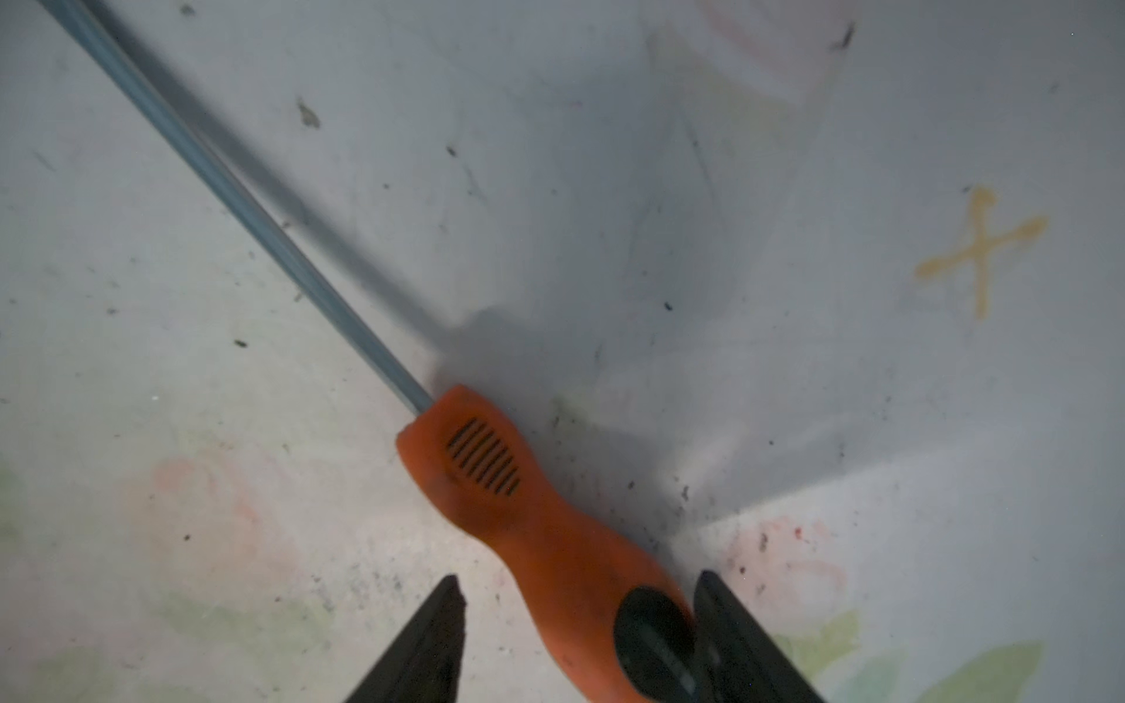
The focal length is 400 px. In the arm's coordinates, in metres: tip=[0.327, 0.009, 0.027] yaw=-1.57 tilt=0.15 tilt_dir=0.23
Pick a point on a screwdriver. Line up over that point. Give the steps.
Screwdriver: pixel (580, 569)
Where the gripper would land: (568, 595)
Error right in the image ~ 0.003 m
Error up in the image ~ 0.015 m
Image right, in the arm's axes = (cos(yaw), sin(yaw)) = (cos(-1.57), sin(-1.57)) = (0.001, -1.000)
Image up, in the arm's axes = (-sin(yaw), cos(yaw)) = (1.000, 0.001)
Move = error right * image right + error up * image up = 0.003 * (0.001, -1.000) + 0.015 * (1.000, 0.001) = (0.015, -0.003) m
Target = tip + move = (0.327, 0.009) + (0.015, -0.003) = (0.342, 0.006) m
Distance to move = sqrt(0.015**2 + (-0.003)**2) = 0.015 m
Lined up to begin with (within 0.02 m)? 0.015 < 0.02, so yes
